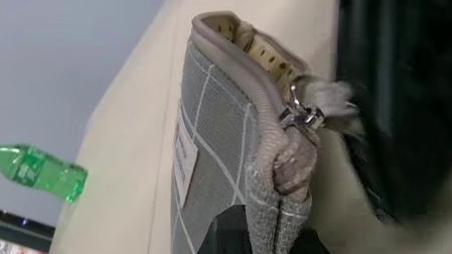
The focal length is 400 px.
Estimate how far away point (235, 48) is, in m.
0.119
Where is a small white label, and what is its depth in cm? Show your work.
Position in the image: (184, 156)
Edges: (180, 208), (187, 132)
Apparent size = sqrt((187 - 180)**2 + (208 - 132)**2) = 76 px
True size ~ 3.2 cm
Depth = focal length * true size / apparent size = 400 * 3.2 / 76 = 16.8 cm
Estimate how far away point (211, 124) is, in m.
0.132
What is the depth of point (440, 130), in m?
0.077
